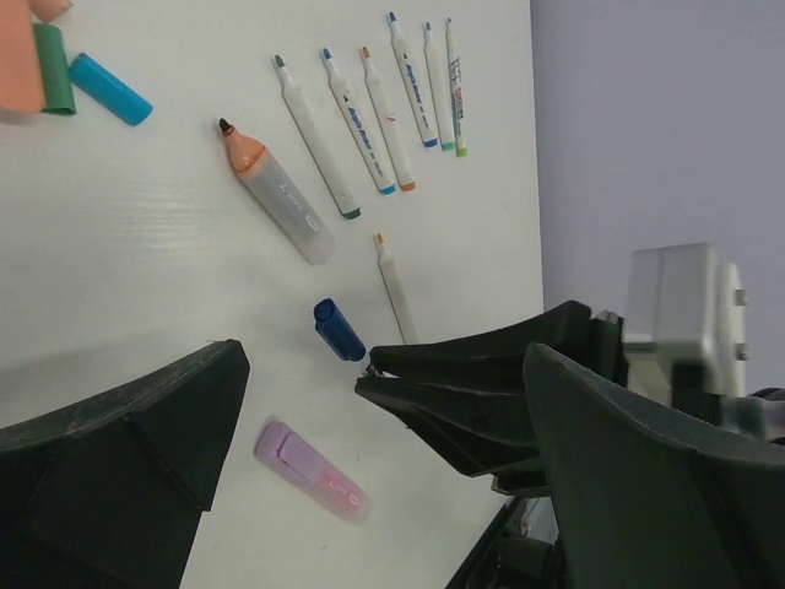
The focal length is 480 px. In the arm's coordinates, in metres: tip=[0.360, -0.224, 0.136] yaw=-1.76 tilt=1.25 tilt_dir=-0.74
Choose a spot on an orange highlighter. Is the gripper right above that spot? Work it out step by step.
Orange highlighter: pixel (271, 187)
Going straight down, the gripper lands at: (151, 340)
Error right in the image ≈ 0.057 m
Error up in the image ≈ 0.083 m
Image right, in the arm's axes = (cos(yaw), sin(yaw)) = (cos(-1.76), sin(-1.76)) = (-0.188, -0.982)
Image up, in the arm's axes = (-sin(yaw), cos(yaw)) = (0.982, -0.188)
Move = error right * image right + error up * image up = 0.057 * (-0.188, -0.982) + 0.083 * (0.982, -0.188) = (0.071, -0.072) m
Goal = tip + move = (0.360, -0.224) + (0.071, -0.072) = (0.431, -0.296) m
Length of the move = sqrt(0.071^2 + (-0.072)^2) = 0.101 m
Lined up (within 0.02 m)? 0.101 >= 0.02, so no
